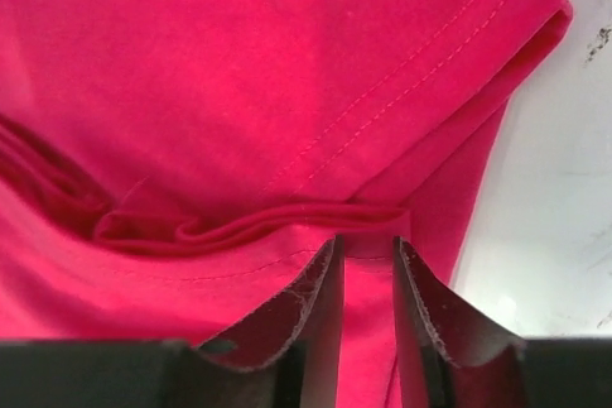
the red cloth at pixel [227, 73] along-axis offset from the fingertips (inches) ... 2
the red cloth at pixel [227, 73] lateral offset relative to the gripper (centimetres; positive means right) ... -4
